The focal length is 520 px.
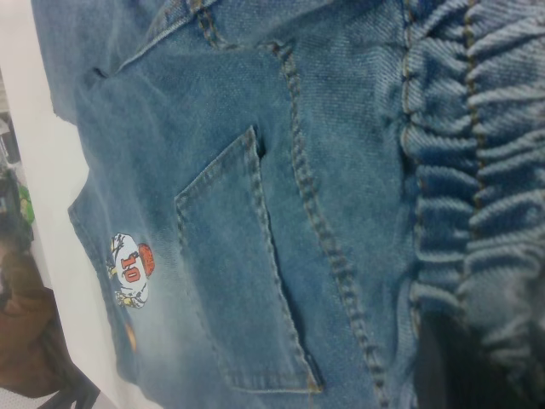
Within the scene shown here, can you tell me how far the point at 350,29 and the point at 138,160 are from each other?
20.7 cm

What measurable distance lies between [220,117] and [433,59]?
4.70 inches

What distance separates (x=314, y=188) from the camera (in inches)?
7.07

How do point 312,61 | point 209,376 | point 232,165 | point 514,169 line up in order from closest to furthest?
point 514,169, point 312,61, point 232,165, point 209,376

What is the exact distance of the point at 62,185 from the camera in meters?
0.599

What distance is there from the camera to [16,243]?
6.254 ft

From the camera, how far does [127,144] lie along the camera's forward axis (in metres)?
0.330

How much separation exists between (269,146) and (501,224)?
10.2 cm

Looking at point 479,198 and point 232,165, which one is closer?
point 479,198

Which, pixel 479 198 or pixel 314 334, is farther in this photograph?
pixel 314 334

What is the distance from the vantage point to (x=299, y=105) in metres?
0.174

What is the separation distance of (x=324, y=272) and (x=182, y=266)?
0.469 ft

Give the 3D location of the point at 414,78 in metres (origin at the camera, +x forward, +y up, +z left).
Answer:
(0.129, 0.032, -0.036)

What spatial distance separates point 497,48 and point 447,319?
0.061 metres

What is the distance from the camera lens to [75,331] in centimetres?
74.5

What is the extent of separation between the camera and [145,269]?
38.1cm

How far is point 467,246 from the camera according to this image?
0.125 m

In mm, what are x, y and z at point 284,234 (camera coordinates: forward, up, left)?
(206, -10, -7)

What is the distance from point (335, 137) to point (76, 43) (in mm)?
272

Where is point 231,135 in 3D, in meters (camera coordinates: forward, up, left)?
(0.226, 0.032, 0.016)

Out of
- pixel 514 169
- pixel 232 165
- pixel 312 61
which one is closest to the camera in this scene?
pixel 514 169

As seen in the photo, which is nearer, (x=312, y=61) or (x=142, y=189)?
(x=312, y=61)

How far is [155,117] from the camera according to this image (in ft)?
0.918
